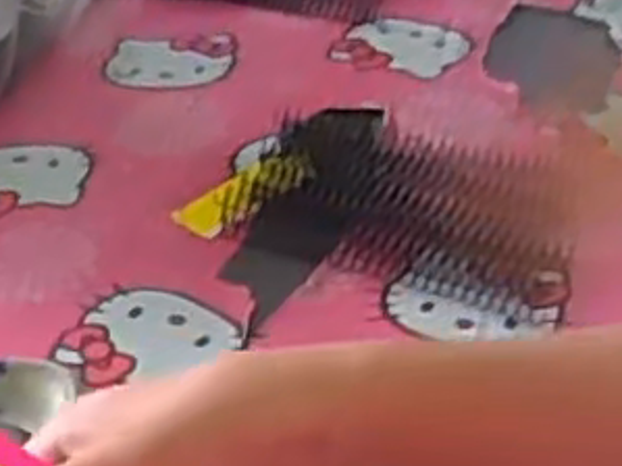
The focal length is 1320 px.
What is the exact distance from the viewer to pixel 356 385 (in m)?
0.38

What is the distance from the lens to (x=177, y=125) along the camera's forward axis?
76.0cm

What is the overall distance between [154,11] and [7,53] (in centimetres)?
15.5

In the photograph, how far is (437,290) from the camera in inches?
24.88

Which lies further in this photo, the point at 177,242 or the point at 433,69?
the point at 433,69

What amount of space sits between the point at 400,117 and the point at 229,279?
176 mm

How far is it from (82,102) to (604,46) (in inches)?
12.53

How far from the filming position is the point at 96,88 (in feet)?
2.60

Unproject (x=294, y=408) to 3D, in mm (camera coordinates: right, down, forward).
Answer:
(-5, 50, 377)

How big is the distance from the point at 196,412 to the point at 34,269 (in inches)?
11.59

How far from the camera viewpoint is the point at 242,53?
823 millimetres

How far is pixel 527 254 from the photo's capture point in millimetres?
654

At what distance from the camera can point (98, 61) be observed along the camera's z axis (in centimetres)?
82.8

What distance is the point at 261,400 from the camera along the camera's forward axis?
0.37 metres

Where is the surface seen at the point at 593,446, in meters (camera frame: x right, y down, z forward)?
(0.081, 0.063, 0.402)

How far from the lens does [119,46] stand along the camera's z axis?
2.748ft

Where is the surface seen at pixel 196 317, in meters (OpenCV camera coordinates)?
(-0.053, 0.039, 0.611)

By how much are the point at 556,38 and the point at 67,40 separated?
0.983 feet

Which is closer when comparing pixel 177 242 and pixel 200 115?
pixel 177 242

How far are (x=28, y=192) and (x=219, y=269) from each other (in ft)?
0.43
